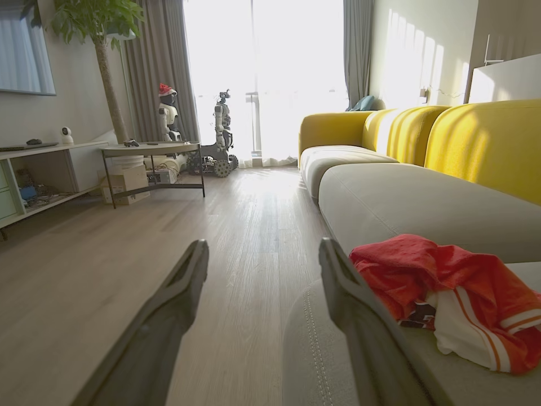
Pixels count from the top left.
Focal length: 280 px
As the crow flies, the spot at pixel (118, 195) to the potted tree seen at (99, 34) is 1.57m.
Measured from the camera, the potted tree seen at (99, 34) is 2.49m away.
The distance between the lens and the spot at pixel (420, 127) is 1.72m.
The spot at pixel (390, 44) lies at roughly 3.02m from the camera.
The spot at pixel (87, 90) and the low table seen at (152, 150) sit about 1.31m from each other.
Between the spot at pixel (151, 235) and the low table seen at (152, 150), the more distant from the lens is the low table seen at (152, 150).
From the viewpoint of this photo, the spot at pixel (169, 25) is 3.43m away.
